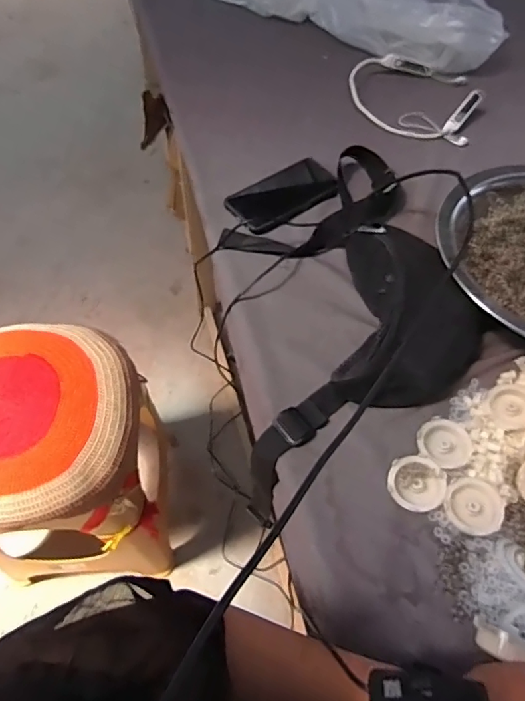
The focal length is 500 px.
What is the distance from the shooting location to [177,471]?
3.982 feet

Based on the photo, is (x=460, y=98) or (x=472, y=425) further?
(x=460, y=98)

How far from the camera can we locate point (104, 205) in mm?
1556

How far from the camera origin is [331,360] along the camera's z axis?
58.7cm

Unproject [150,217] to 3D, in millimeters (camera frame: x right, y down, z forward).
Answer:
(-340, -404, 1531)

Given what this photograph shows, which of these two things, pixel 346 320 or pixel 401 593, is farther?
pixel 346 320

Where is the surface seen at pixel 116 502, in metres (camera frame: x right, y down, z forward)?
(-0.218, 0.227, 0.755)

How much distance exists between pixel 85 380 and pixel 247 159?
402 mm

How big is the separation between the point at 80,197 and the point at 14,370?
0.980m

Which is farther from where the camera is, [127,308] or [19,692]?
[127,308]

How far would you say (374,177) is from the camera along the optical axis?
737 millimetres

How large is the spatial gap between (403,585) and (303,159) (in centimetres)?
58.7

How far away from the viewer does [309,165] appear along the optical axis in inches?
29.56

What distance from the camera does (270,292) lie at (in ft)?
2.037

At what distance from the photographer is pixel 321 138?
2.565ft

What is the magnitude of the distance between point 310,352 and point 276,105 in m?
0.457

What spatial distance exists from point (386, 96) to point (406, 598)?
773 mm

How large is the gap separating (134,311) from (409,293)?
1.046 meters

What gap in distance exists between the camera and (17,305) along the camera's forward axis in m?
1.423

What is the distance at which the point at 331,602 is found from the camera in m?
0.447

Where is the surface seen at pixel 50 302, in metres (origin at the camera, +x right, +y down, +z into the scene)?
(-0.606, -0.136, 1.439)

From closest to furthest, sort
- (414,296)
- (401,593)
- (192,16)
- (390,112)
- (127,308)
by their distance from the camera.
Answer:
(401,593), (414,296), (390,112), (192,16), (127,308)

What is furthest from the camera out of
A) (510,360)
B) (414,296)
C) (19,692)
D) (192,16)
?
(192,16)
